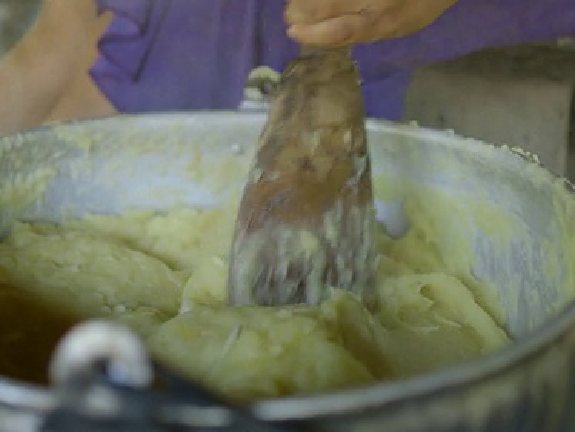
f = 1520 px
> Set the gripper width for the worn wooden paddle at column 306, row 192: how wide is it? Roughly is fine.
9 centimeters
> How far away does the pot rim at column 265, row 406 sit from the point where this was shot? Roughly is fine.
79 centimeters
